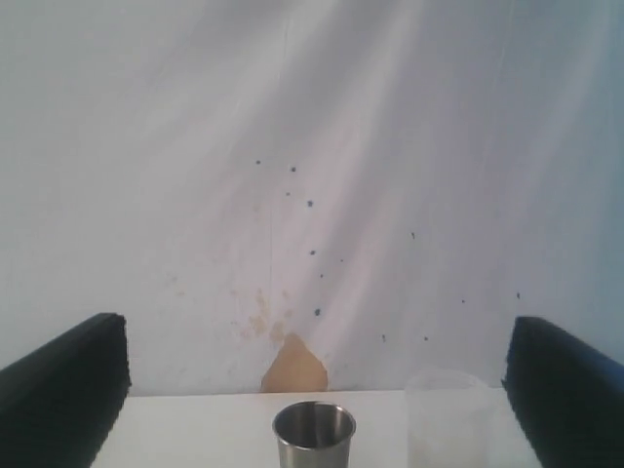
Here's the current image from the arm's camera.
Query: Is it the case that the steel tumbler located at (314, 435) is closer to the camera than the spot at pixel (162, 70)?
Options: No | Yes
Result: Yes
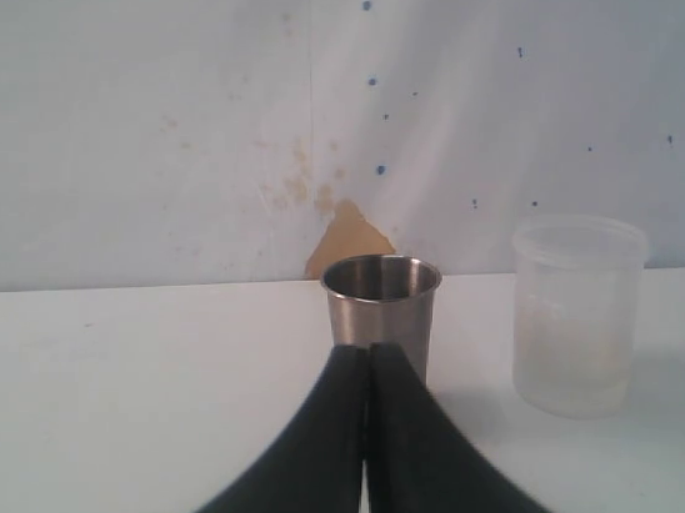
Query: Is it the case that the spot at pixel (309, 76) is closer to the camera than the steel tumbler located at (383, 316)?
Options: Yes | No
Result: No
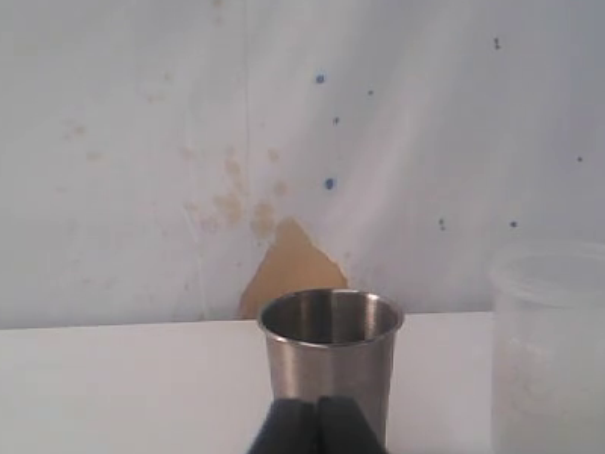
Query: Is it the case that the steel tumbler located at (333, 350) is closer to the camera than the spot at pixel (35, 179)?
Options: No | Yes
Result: Yes
